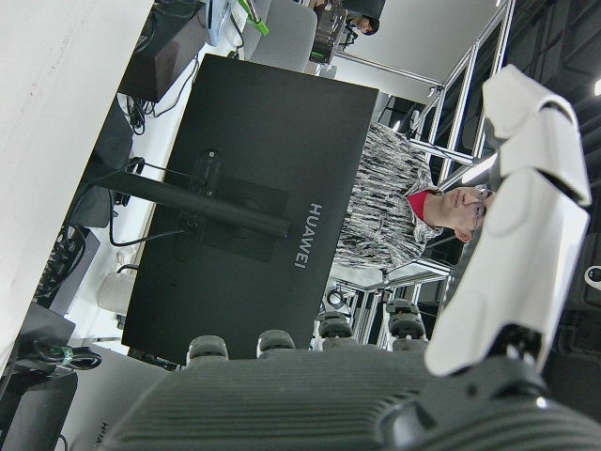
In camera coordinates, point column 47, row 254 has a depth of 50.9cm.
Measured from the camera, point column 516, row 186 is 10.4cm away.
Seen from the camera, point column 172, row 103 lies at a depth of 96.4cm.
